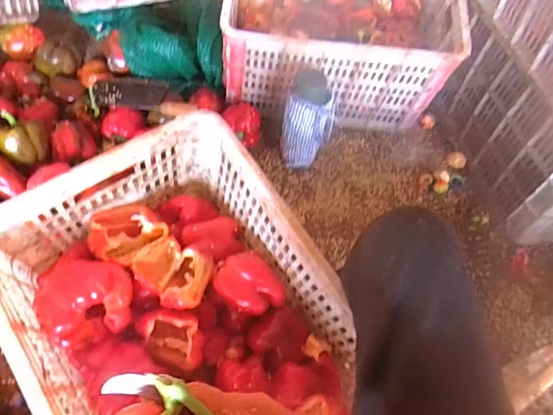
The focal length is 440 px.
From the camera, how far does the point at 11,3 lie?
991 millimetres

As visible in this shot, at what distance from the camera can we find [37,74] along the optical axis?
3.502 feet

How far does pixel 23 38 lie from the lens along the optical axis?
1.059 meters

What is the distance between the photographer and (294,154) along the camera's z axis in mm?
1023

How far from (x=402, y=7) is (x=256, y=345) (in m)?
0.889

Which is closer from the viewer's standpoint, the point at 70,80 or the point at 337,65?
the point at 337,65

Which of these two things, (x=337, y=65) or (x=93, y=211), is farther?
(x=337, y=65)

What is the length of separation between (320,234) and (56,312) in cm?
57.3

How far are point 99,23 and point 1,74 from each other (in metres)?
0.272

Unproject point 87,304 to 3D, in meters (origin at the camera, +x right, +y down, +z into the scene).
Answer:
(-0.241, 0.123, 0.553)

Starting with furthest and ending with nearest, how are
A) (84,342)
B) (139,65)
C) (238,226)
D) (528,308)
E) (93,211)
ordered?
1. (139,65)
2. (528,308)
3. (238,226)
4. (93,211)
5. (84,342)

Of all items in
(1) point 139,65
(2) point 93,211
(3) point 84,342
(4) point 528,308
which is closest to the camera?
(3) point 84,342

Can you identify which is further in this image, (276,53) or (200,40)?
(200,40)

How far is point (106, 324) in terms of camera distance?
586mm

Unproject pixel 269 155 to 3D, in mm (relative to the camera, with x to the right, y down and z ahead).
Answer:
(-18, -127, 1078)

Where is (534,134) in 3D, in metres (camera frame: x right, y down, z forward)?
(0.506, -0.143, 0.879)

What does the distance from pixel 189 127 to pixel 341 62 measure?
0.454m

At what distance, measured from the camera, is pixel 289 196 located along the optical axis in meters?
1.022

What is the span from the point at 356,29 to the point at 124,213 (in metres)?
0.718

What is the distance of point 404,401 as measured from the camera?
15.34 inches

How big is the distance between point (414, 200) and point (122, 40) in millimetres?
790

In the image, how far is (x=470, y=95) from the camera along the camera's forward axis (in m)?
1.048

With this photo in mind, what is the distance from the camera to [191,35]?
44.75 inches
